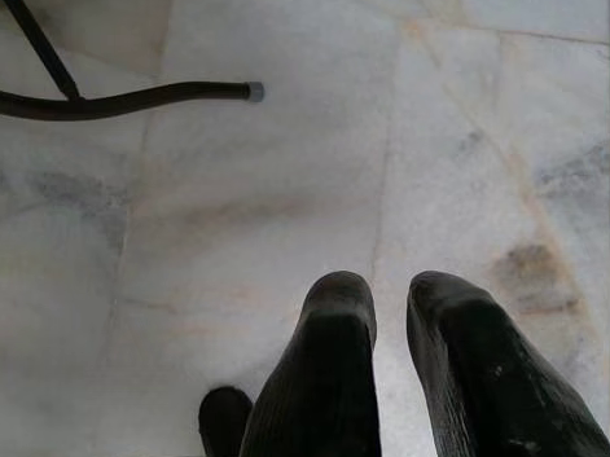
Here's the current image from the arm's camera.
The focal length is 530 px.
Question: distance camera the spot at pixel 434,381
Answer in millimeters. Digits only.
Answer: 78

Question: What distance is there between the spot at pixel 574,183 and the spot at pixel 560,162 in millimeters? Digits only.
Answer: 34

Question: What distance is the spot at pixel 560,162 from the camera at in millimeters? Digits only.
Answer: 692

